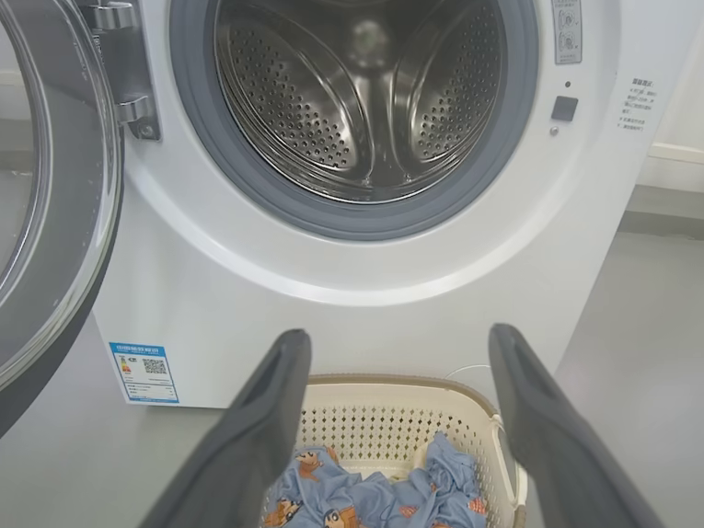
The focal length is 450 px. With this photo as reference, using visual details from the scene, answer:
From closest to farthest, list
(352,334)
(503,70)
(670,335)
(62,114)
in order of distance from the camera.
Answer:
(62,114) → (503,70) → (352,334) → (670,335)

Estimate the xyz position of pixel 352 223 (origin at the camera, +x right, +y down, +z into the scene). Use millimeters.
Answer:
(1, -43, 484)

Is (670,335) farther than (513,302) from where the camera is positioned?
Yes

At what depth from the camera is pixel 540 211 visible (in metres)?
0.453

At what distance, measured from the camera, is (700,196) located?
1346 mm

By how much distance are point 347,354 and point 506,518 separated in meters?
0.247

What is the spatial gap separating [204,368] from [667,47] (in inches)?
23.42

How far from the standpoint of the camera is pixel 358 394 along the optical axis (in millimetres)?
535

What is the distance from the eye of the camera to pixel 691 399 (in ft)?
2.257

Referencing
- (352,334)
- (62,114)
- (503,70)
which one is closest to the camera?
(62,114)

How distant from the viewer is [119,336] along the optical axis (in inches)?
21.63

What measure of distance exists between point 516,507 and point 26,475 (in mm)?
553

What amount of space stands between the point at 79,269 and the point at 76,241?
2.3cm

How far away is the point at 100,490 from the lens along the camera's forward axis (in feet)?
1.807

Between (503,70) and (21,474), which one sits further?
(21,474)

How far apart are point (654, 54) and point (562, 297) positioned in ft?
0.877

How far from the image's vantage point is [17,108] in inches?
11.77

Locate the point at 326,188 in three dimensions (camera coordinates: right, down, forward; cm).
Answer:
(-2.8, -8.5, 51.2)

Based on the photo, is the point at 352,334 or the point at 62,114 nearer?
the point at 62,114

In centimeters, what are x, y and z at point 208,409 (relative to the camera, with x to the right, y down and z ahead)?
(-19.5, 20.1, 64.8)

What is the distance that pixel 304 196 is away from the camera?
48.8 cm

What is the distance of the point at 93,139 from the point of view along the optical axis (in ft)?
0.942

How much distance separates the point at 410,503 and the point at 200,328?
0.992 ft
